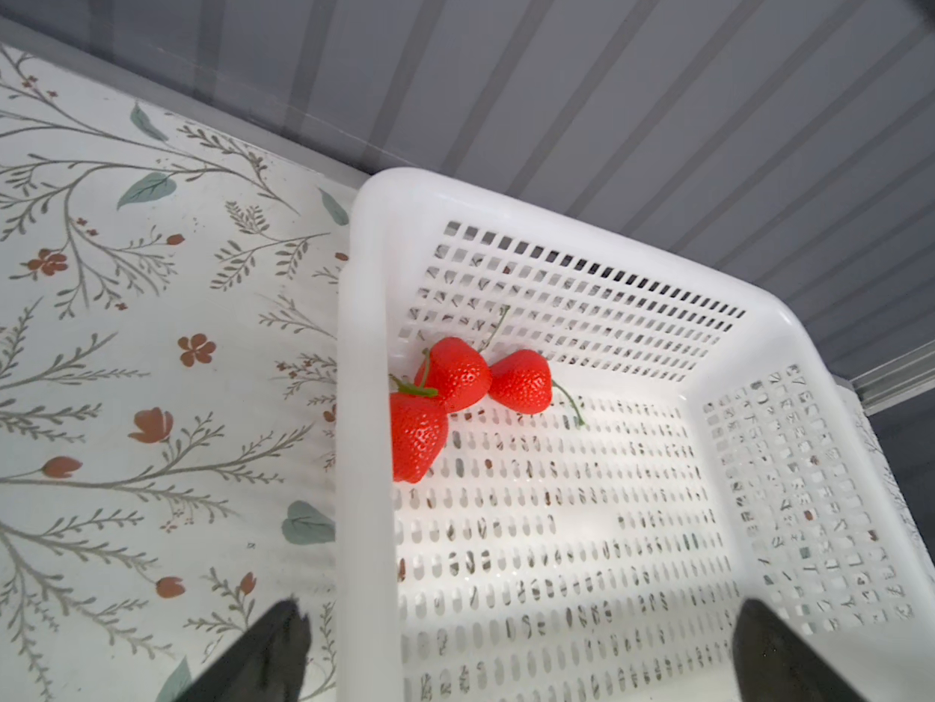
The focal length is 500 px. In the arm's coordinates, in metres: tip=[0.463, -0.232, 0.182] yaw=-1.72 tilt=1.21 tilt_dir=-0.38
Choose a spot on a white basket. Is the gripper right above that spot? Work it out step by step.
White basket: pixel (544, 581)
Going straight down, the gripper lands at: (386, 673)
Offset right in the image: about 0.116 m
Offset up in the image: about 0.058 m
Image right, in the arm's axes = (cos(yaw), sin(yaw)) = (cos(-1.72), sin(-1.72)) = (-0.149, -0.989)
Image up, in the arm's axes = (-sin(yaw), cos(yaw)) = (0.989, -0.149)
Move = offset right * image right + offset up * image up = 0.116 * (-0.149, -0.989) + 0.058 * (0.989, -0.149) = (0.040, -0.123) m
Target = tip + move = (0.463, -0.232) + (0.040, -0.123) = (0.503, -0.355) m
Distance to move = sqrt(0.040^2 + (-0.123)^2) = 0.129 m
Lined up (within 0.02 m)? 0.129 >= 0.02, so no
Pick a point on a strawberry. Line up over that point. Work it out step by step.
Strawberry: pixel (454, 372)
Going straight down, the gripper lands at: (386, 673)
Offset right in the image: about 0.033 m
Offset up in the image: about 0.138 m
Image right, in the arm's axes = (cos(yaw), sin(yaw)) = (cos(-1.72), sin(-1.72)) = (-0.149, -0.989)
Image up, in the arm's axes = (-sin(yaw), cos(yaw)) = (0.989, -0.149)
Move = offset right * image right + offset up * image up = 0.033 * (-0.149, -0.989) + 0.138 * (0.989, -0.149) = (0.132, -0.053) m
Target = tip + move = (0.463, -0.232) + (0.132, -0.053) = (0.595, -0.285) m
Distance to move = sqrt(0.132^2 + (-0.053)^2) = 0.142 m
Lined up before moving (within 0.02 m)? 0.142 >= 0.02, so no
